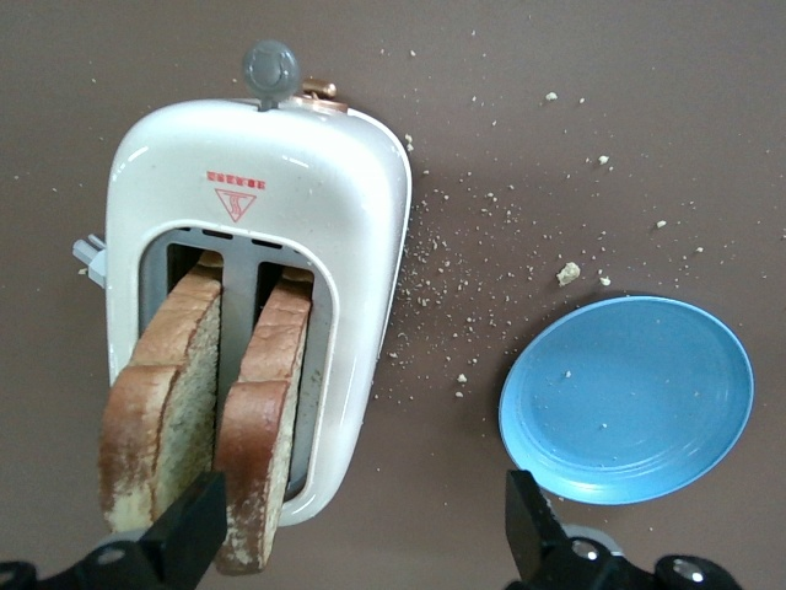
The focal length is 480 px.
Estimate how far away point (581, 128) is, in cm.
32.7
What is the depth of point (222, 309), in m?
0.220
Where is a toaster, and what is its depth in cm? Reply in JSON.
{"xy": [285, 177], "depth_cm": 19.1}
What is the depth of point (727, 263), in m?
0.357
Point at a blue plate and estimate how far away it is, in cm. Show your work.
Position in the image: (629, 398)
Edges: (501, 400), (752, 400)
Size in pixels = 752 - 501 = 251 px
Actual size: about 19.5 cm
Depth = focal length * actual size / size in pixels = 480 * 19.5 / 251 = 37.3 cm
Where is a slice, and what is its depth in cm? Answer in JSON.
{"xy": [254, 436], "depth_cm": 15.9}
